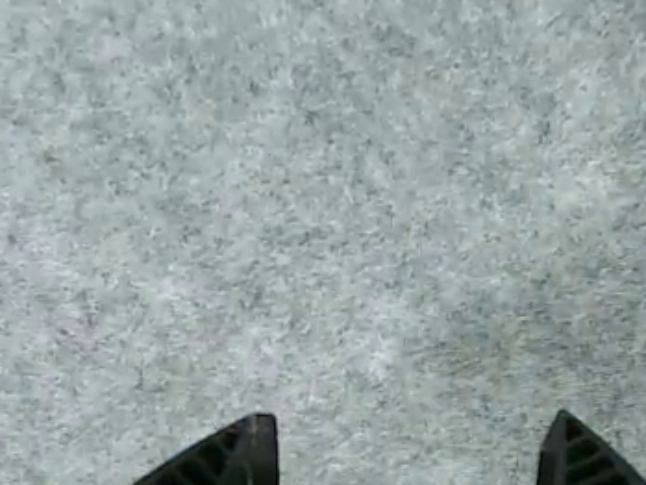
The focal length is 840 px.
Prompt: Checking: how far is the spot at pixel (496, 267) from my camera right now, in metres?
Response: 0.196

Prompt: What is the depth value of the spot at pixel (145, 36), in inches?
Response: 7.0

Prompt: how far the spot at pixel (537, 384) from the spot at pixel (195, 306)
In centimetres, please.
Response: 8.6

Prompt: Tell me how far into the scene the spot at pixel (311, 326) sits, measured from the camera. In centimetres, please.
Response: 19.9

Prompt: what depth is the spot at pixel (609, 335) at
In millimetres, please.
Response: 203

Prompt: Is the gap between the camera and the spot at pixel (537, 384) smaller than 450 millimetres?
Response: Yes

